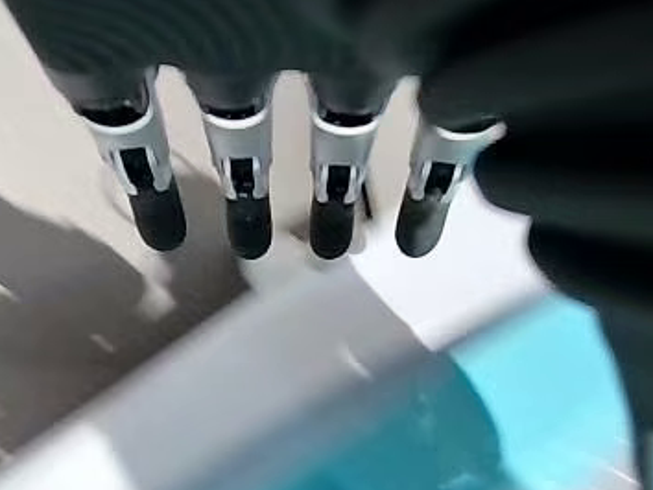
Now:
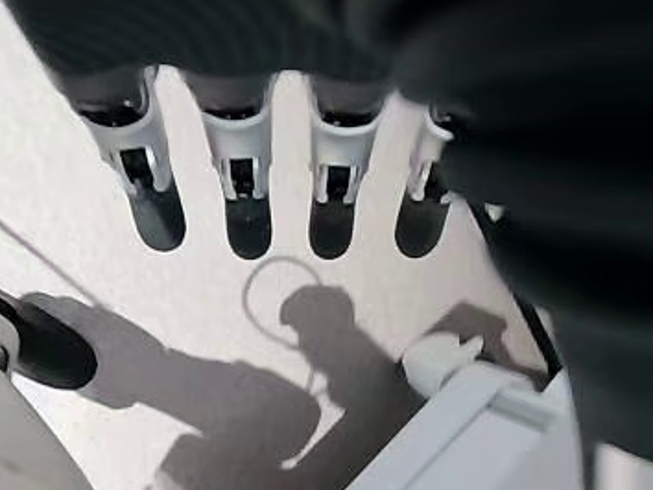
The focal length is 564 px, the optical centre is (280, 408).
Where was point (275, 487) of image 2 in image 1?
[87, 358]
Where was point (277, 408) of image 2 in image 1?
[98, 277]
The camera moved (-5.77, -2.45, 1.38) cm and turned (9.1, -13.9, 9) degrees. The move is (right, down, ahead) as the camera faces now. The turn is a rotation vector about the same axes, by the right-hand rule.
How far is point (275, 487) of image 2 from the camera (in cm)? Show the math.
Same point in image 1: (87, 358)
Lens distortion: small
With the camera's turn undone = (87, 358) rotated by (-9.1, 13.9, -9) degrees = (232, 467)
Disparity in x = 232 - 275 = -43 px
Pixels from centre = 232 - 280 = -48 px
Depth = (focal length * move right - pixels from centre * move ahead) / disparity = (564 * (-5.77) - (-48) * 1.38) / (-43) = (-3254.28 - (-66.24)) / (-43) = -3188.04 / (-43) = 74.1 cm
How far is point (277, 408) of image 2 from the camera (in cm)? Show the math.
Same point in image 1: (98, 277)
Lens distortion: small
With the camera's turn undone = (98, 277) rotated by (-9.1, 13.9, -9) degrees = (233, 390)
Disparity in x = 233 - 277 = -44 px
Pixels from centre = 233 - 280 = -47 px
Depth = (focal length * move right - pixels from centre * move ahead) / disparity = (564 * (-5.77) - (-47) * 1.38) / (-44) = (-3254.28 - (-64.86)) / (-44) = -3189.42 / (-44) = 72.5 cm
